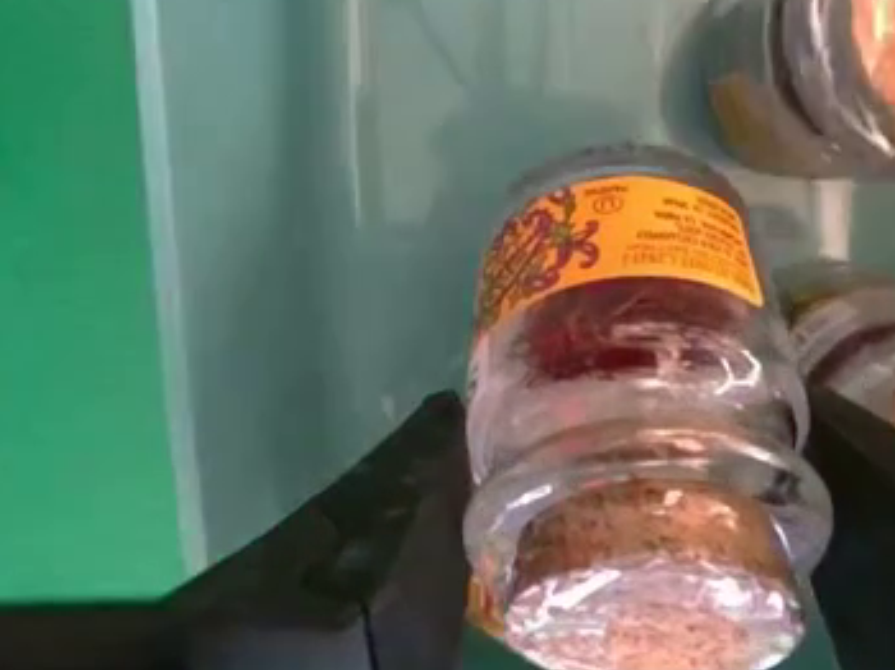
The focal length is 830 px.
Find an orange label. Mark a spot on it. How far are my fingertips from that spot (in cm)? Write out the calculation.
Where the fingertips would meet: pixel (622, 439), depth: about 10.9 cm
Orange label: pixel (653, 236), depth: about 9.5 cm
Ahead = object depth - fingertip depth = 9.5 - 10.9 = -1.4 cm
Right of the fingertips: about 0.2 cm
Down from the fingertips: about -2.6 cm
Straight-line distance = sqrt(ahead^2 + right^2 + down^2) = sqrt((-1.4)^2 + 0.2^2 + (-2.6)^2) = 3.0 cm
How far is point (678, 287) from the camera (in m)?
0.09
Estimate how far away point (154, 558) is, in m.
0.17
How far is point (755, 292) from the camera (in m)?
0.10
